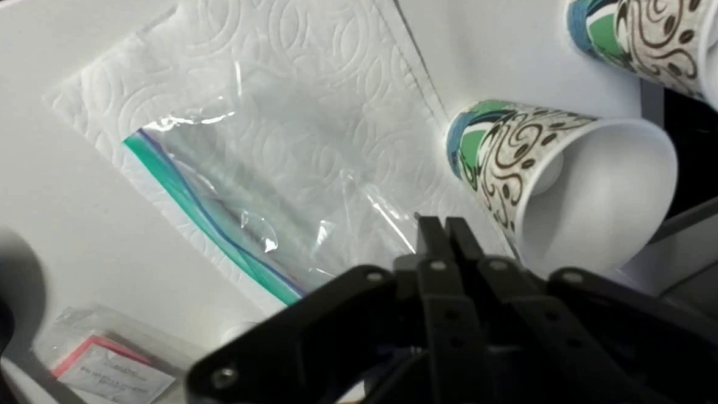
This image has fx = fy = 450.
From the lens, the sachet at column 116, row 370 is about 30.8 cm away.
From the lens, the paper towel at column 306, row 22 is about 25.0 cm away.
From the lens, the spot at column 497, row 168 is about 24.2 cm away.
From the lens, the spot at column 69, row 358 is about 30.0 cm away.
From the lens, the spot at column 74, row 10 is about 22.4 cm away.
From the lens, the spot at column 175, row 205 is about 27.8 cm away.
